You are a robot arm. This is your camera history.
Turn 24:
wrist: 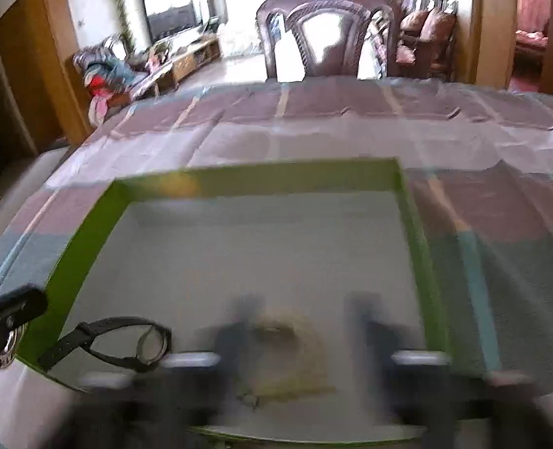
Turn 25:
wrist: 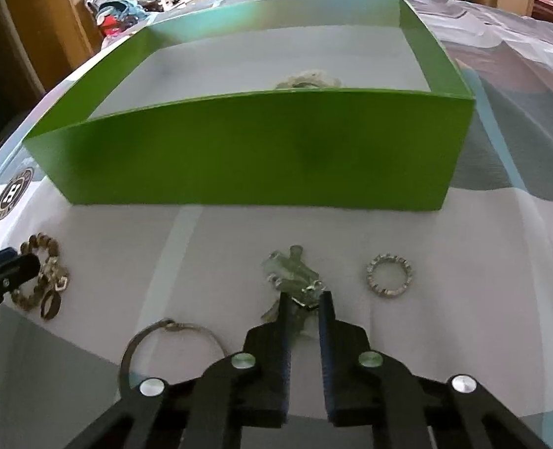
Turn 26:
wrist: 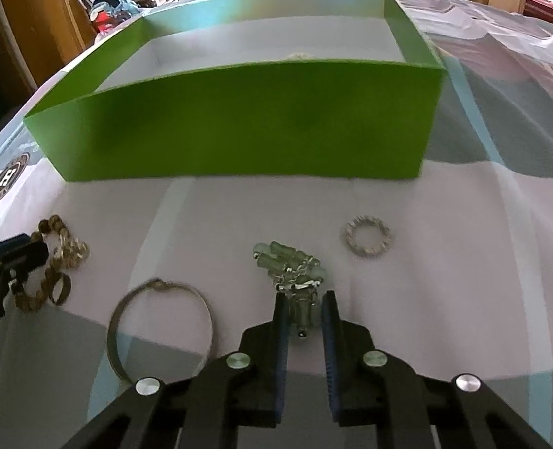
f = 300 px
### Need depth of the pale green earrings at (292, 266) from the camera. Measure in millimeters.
Somewhere near 137 millimetres.

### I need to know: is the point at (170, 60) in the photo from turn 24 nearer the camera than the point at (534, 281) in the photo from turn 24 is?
No

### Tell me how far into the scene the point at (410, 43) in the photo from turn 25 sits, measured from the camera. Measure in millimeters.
Its depth is about 201 millimetres.

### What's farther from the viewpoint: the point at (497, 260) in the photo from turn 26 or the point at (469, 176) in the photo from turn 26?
The point at (469, 176) in the photo from turn 26.

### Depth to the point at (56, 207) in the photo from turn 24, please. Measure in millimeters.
420 millimetres.

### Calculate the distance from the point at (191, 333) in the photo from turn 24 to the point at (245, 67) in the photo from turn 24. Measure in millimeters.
~4083 millimetres

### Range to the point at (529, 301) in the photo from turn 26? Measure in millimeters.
About 109 millimetres.

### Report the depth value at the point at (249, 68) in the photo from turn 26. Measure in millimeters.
Around 122 millimetres.

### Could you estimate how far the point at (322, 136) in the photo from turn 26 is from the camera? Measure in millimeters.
It's roughly 149 millimetres from the lens.

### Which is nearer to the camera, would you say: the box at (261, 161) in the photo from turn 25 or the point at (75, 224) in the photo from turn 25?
Closer: the box at (261, 161) in the photo from turn 25

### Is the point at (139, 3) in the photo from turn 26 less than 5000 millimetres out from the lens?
Yes

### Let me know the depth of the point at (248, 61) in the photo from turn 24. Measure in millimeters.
Its depth is about 3896 millimetres.

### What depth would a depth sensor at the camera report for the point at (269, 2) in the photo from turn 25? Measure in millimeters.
The camera is 239 millimetres from the point at (269, 2) in the photo from turn 25.

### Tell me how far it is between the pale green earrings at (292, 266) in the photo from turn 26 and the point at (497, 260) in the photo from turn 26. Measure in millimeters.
It comes to 106 millimetres.

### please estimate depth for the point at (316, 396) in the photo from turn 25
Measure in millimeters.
Looks like 111 millimetres.

